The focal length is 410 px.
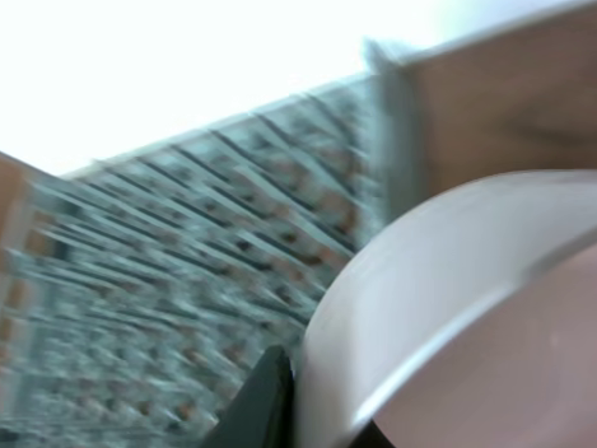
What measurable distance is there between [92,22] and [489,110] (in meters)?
0.380

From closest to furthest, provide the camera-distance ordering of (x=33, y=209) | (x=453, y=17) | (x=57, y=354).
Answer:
(x=453, y=17)
(x=57, y=354)
(x=33, y=209)

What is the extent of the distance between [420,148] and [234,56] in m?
0.212

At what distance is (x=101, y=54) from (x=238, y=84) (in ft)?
0.488

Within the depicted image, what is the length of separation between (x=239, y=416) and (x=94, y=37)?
0.459 m

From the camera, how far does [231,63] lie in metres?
0.435

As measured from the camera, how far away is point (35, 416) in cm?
47.6

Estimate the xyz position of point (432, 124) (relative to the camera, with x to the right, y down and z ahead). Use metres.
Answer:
(0.121, -0.091, 0.376)

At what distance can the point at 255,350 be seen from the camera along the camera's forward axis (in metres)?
0.364

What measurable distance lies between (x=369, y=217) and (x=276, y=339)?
0.485 ft

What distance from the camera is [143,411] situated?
403mm

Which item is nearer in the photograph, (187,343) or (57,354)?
(187,343)

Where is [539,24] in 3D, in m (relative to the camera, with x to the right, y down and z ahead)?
(0.207, -0.171, 0.355)

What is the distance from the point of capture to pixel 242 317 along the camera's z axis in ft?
1.257

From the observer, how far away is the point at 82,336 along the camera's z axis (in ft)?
1.604

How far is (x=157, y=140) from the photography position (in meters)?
0.586

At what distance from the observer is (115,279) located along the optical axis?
1.606ft

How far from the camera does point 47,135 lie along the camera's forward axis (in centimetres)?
59.3

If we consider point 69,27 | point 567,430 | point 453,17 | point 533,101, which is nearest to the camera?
point 567,430

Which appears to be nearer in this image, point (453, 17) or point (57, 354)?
point (453, 17)

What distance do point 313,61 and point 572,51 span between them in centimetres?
22.7

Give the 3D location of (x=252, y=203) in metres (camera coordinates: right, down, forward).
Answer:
(-0.048, -0.022, 0.430)

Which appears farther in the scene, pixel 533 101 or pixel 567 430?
pixel 533 101
